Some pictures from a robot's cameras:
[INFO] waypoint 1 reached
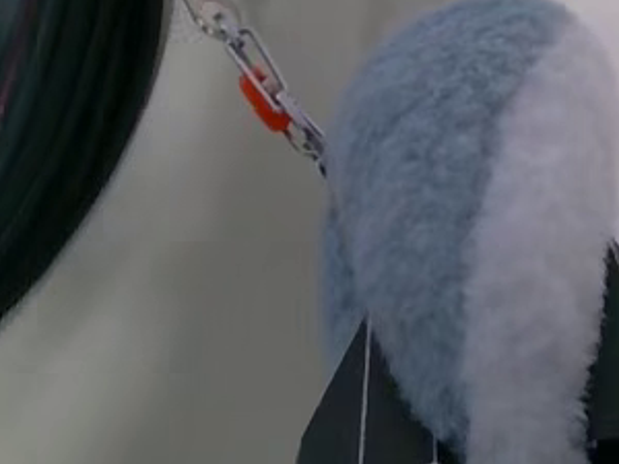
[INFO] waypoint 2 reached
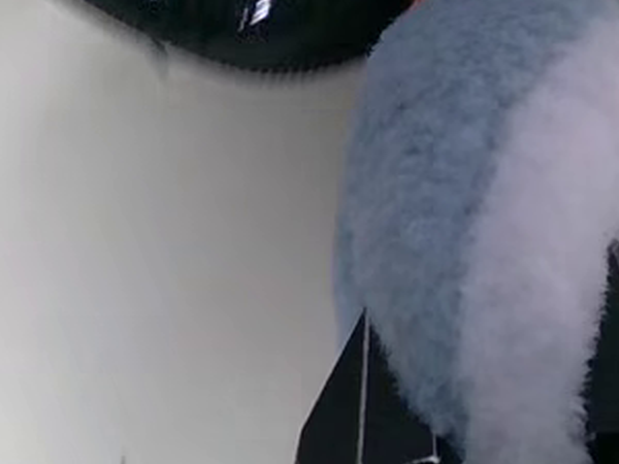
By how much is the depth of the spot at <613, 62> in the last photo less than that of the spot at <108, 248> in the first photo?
3.1 in

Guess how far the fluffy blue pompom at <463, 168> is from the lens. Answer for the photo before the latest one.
2.7 in

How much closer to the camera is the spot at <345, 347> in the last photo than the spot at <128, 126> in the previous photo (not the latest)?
3.3 in

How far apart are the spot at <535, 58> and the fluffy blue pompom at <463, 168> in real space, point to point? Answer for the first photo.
0.6 in

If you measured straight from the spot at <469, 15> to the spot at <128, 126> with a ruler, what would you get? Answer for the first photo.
3.5 in

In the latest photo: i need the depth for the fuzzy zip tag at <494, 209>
2.6 in

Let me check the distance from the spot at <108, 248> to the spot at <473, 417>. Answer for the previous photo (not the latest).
4.1 in

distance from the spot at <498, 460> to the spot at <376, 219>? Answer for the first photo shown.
0.9 in

